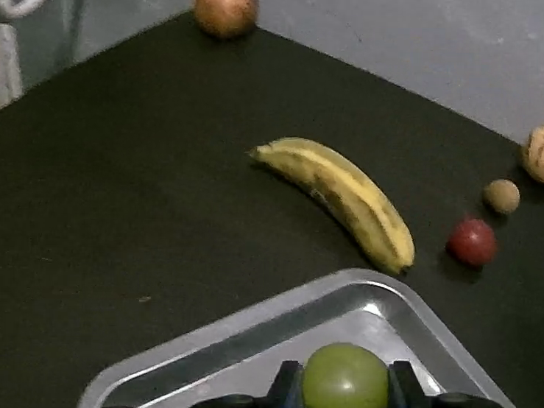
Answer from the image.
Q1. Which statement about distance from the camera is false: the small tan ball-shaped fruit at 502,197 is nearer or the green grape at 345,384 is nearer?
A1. The small tan ball-shaped fruit is nearer

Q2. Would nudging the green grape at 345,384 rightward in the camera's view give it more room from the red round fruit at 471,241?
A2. No

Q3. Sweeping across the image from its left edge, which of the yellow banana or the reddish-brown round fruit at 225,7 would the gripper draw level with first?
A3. The reddish-brown round fruit

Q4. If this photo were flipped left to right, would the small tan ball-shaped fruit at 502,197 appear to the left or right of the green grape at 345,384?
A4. Left

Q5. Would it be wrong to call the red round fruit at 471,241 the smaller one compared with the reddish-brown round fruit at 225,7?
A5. No

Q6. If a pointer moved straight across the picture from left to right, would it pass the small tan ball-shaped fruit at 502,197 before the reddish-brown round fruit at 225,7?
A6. No

